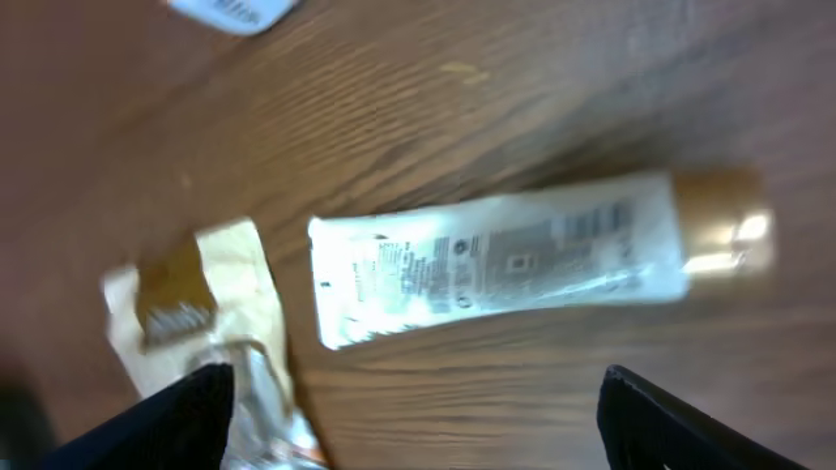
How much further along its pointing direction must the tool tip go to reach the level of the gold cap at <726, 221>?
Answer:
92 millimeters
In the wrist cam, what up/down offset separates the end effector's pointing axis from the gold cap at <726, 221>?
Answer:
up: 2 millimeters
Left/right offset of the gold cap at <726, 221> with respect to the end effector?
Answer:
right: 131 millimeters
